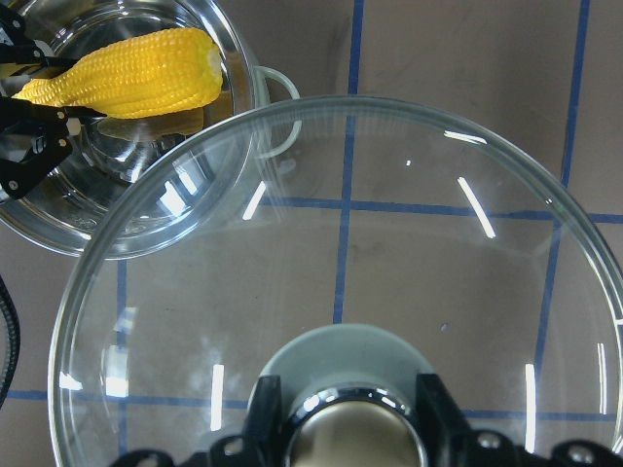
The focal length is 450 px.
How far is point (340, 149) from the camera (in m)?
0.48
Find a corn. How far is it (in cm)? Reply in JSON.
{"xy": [163, 72], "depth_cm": 29.0}
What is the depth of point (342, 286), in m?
0.50
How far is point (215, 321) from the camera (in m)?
0.46
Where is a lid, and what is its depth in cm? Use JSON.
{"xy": [403, 221], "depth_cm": 49.3}
